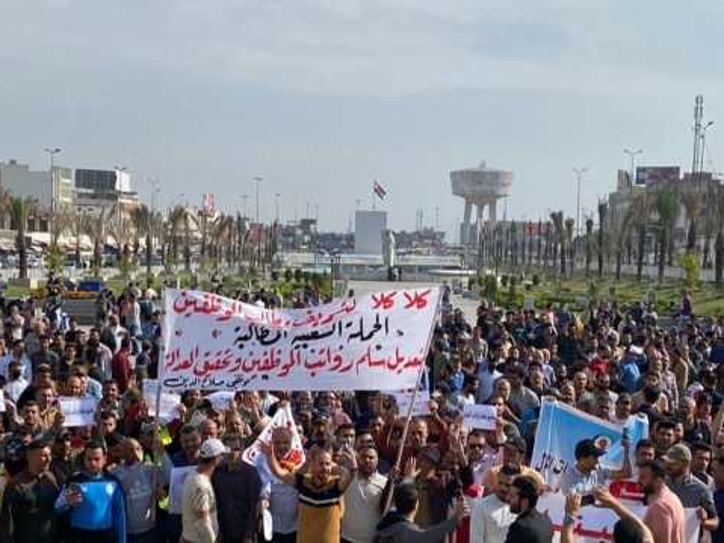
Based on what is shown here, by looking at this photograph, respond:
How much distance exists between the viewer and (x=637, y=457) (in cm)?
889

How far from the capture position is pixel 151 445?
32.3 ft

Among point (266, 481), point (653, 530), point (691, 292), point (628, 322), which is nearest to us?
point (653, 530)

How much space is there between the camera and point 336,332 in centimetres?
963

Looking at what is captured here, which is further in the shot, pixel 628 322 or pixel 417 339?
pixel 628 322

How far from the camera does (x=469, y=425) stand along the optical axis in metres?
10.6

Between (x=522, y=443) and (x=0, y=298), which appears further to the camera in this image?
(x=0, y=298)

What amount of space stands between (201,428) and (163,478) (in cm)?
44

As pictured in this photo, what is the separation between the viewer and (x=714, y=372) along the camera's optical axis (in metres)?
15.7

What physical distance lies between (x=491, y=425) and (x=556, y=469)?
1382 mm

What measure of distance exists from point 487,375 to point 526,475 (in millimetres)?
7838

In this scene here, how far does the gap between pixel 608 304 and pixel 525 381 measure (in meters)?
21.1

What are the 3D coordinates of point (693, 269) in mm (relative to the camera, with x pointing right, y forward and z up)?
(12744, 49894, 58)

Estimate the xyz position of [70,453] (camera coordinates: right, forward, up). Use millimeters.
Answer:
(-2073, 9060, -1290)

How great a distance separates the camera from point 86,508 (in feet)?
26.7

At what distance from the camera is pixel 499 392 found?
41.3 feet

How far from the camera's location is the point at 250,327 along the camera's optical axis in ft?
31.8

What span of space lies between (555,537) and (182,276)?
62133mm

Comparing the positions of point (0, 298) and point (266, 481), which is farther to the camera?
point (0, 298)

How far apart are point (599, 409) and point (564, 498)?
346 cm

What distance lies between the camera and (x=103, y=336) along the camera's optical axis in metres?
19.3

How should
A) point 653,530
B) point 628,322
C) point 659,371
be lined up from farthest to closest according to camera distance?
point 628,322 → point 659,371 → point 653,530

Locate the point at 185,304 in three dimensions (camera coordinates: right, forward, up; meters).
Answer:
(-1.35, 9.74, -0.25)
